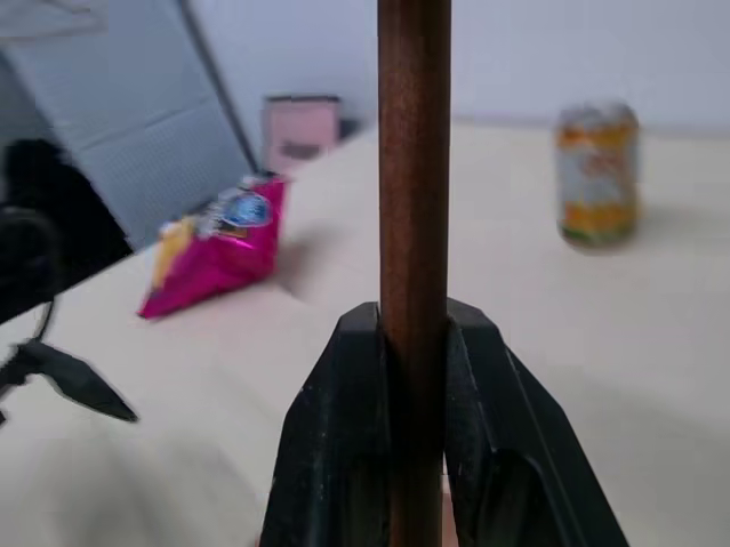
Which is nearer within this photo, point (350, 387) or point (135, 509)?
point (350, 387)

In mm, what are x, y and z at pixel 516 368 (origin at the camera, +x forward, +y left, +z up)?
(70, -24, -15)

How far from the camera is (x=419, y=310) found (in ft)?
0.253

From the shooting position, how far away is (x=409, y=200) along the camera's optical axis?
0.075m

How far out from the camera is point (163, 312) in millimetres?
519

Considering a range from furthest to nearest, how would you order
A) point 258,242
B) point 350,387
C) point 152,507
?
point 258,242, point 152,507, point 350,387

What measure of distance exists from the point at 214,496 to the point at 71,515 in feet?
0.375

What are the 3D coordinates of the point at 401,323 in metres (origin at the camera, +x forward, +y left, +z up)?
(0.078, -0.006, -0.009)

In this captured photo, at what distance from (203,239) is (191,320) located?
0.293ft

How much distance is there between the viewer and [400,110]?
0.237 ft

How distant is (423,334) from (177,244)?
49.4 cm

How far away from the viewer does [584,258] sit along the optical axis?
0.390 meters

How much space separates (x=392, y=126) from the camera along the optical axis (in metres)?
0.073

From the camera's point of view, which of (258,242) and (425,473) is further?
(258,242)

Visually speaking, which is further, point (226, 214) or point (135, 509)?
point (226, 214)

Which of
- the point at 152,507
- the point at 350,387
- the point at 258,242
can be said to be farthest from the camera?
the point at 258,242

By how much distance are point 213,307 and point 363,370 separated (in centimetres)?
46.2

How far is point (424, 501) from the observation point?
0.084 meters

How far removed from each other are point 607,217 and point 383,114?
33.5cm

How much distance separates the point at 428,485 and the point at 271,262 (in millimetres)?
409

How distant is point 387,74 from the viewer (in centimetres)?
7.3

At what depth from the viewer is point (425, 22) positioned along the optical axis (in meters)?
0.069

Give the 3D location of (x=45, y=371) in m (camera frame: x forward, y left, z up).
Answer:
(0.247, 0.177, -0.055)
